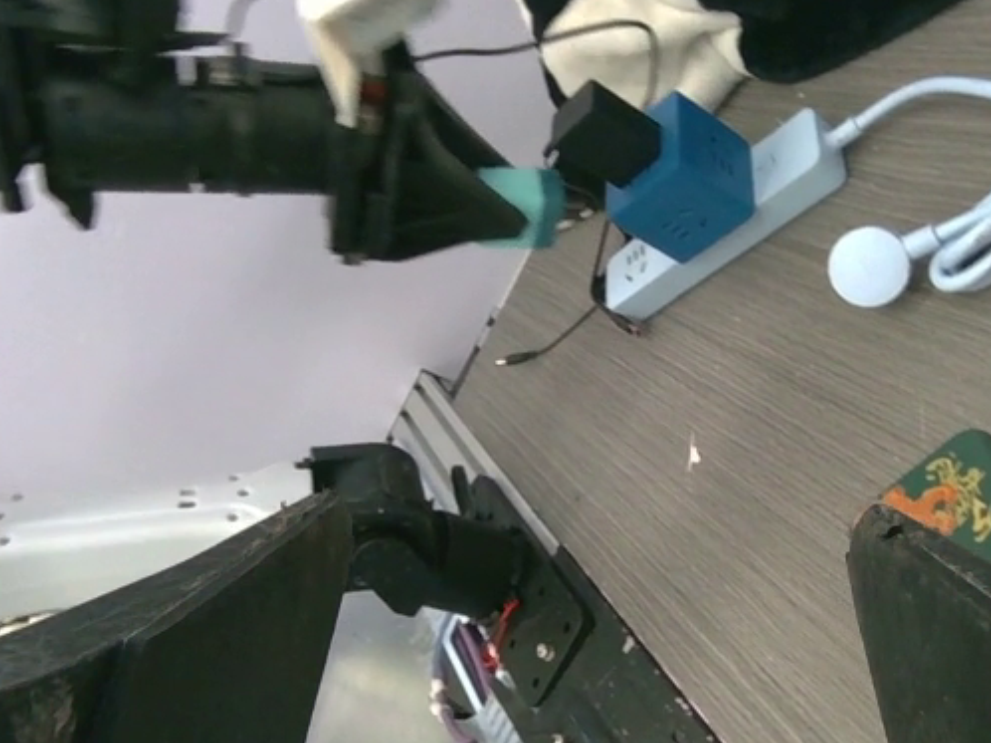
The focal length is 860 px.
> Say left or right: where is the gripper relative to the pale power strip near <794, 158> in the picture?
left
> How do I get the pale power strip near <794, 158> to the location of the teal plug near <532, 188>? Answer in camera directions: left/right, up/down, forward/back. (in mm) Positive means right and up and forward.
(-140, -19, -12)
